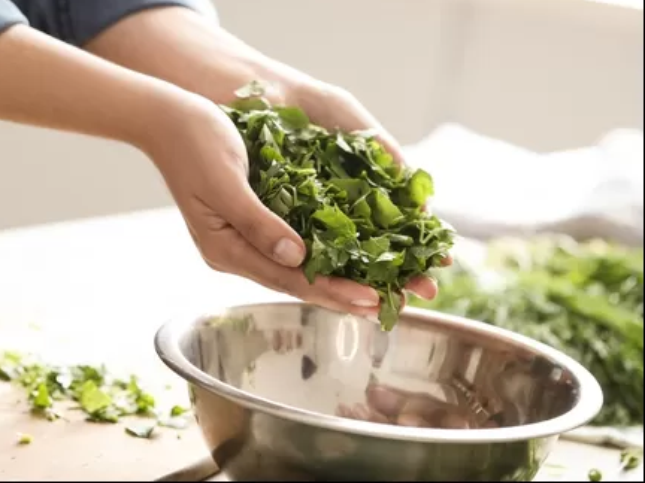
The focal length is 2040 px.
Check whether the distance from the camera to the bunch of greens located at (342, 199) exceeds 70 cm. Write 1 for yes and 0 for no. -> 1
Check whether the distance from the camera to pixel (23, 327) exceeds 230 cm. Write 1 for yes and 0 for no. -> 0
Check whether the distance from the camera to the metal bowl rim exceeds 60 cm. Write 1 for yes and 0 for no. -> 1
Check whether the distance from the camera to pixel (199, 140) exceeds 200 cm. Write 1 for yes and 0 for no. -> 0
